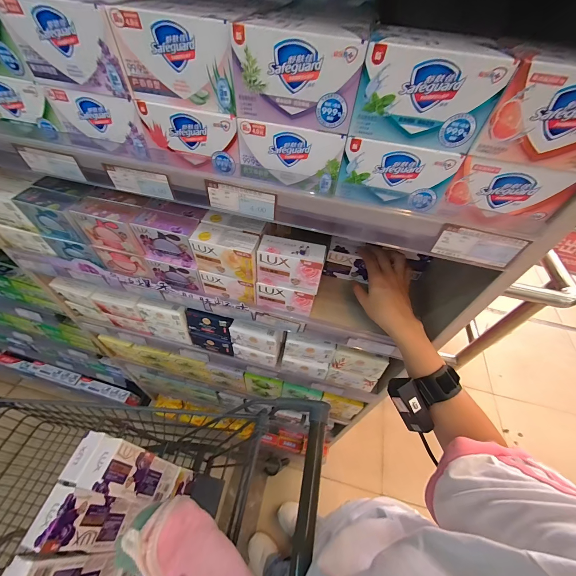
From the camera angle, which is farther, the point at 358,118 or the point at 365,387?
the point at 365,387

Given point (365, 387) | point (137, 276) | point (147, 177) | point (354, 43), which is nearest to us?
point (354, 43)

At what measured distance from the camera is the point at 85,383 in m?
1.120

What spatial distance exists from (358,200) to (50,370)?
4.828 feet

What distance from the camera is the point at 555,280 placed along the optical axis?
0.982 m

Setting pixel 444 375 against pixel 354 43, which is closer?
pixel 354 43

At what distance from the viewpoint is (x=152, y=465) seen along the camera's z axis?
1.538 ft

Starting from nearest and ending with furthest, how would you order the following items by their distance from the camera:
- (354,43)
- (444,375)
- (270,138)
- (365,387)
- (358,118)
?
(354,43) → (358,118) → (270,138) → (444,375) → (365,387)

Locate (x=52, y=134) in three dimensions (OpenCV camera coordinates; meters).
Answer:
(-0.255, -0.167, 0.293)

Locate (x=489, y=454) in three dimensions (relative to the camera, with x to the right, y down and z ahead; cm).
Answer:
(21.7, 17.9, 29.0)

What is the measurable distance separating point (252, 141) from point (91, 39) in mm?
143

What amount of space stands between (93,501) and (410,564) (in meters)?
0.443

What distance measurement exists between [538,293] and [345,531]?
998 millimetres

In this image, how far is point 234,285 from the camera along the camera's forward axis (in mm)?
422

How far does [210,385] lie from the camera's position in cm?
83.7

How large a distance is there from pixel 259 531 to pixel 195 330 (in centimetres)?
96.2

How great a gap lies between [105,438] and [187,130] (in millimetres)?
452

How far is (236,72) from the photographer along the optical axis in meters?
0.210

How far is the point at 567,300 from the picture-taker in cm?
88.1

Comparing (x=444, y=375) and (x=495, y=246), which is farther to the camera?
(x=444, y=375)

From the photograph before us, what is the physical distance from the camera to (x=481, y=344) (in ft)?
3.820

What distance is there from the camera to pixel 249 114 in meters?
0.232

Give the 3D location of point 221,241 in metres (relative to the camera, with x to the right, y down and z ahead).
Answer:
(-0.088, -0.062, 0.360)
